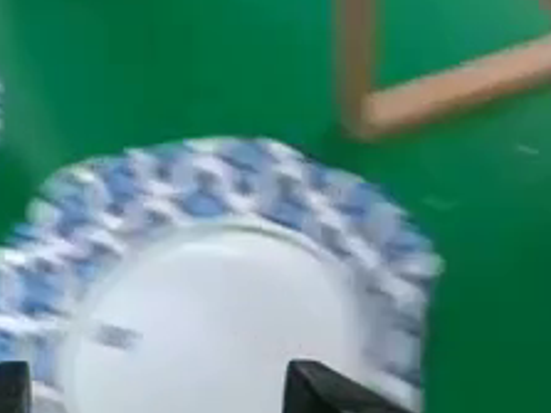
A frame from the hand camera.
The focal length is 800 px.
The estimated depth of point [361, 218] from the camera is 33.4 centimetres.
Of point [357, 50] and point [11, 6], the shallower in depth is point [357, 50].
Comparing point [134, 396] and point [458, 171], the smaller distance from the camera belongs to point [134, 396].
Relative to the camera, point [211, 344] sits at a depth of 34.0 centimetres.
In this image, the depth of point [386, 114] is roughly 42.1 centimetres.
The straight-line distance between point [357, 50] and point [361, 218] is 9.1 centimetres.
